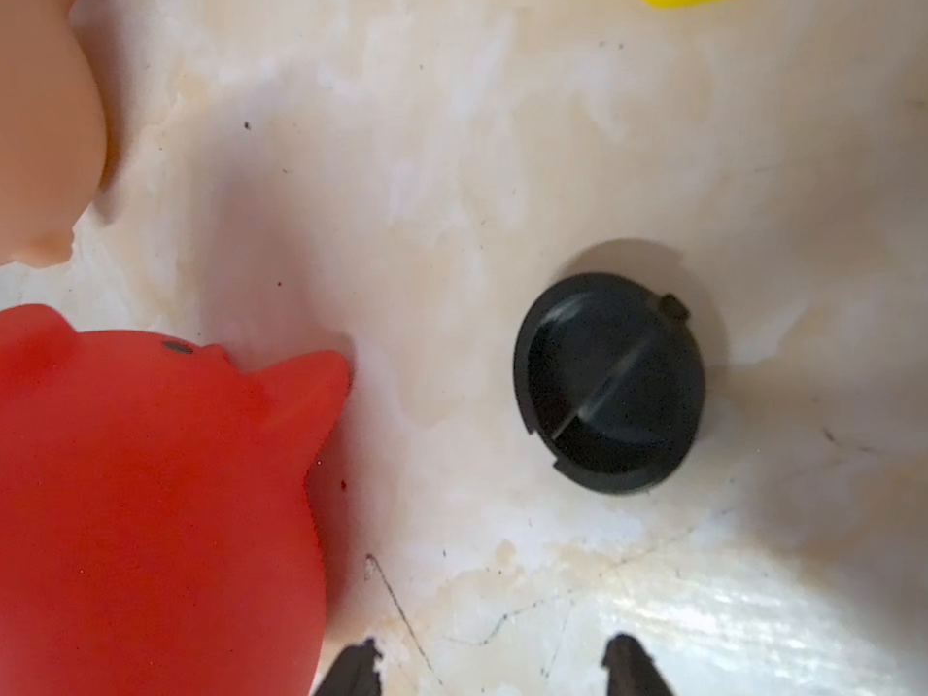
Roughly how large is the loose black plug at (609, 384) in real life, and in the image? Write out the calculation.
Real size ~ 3.7 cm
Edge pixels: (609, 273), (609, 494)
Size in the image = 494 - 273 = 221 px
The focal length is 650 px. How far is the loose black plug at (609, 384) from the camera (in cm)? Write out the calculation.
Distance = focal length * real size / size in the image = 650 * 3.7 / 221 = 10.9 cm
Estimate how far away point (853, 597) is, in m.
0.10
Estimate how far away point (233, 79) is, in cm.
19.3
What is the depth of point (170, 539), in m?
0.12
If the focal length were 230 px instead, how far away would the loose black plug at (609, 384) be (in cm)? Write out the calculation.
Distance = focal length * real size / size in the image = 230 * 3.7 / 221 = 3.9 cm
